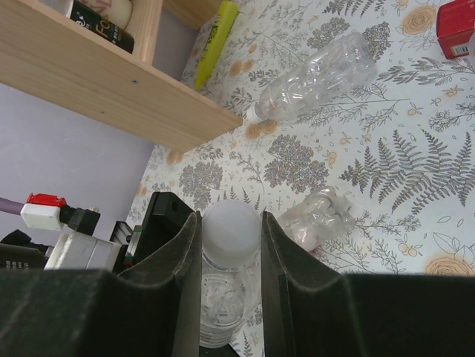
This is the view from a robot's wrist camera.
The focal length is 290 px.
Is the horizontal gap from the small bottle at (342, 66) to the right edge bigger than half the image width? no
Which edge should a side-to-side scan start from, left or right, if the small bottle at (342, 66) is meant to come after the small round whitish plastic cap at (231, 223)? left
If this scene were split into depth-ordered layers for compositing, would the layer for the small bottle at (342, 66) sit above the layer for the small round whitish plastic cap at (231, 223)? no
